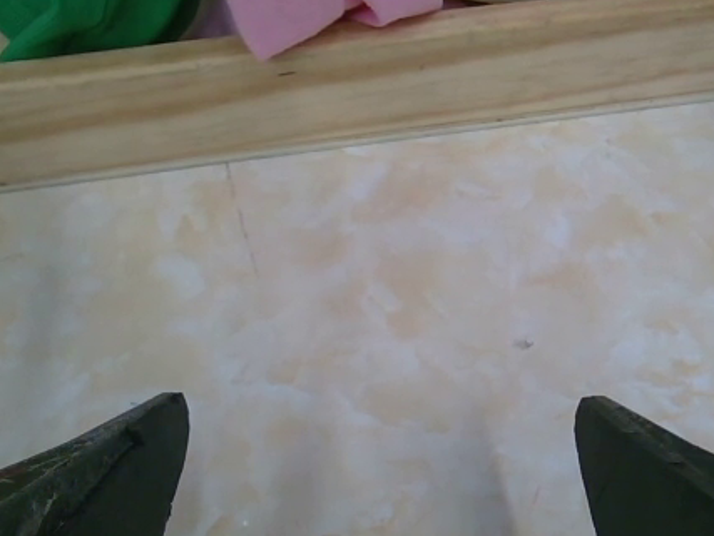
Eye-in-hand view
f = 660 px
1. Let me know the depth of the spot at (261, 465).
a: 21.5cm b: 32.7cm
a
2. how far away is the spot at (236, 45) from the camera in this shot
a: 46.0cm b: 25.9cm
b
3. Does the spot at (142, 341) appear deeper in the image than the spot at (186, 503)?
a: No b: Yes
b
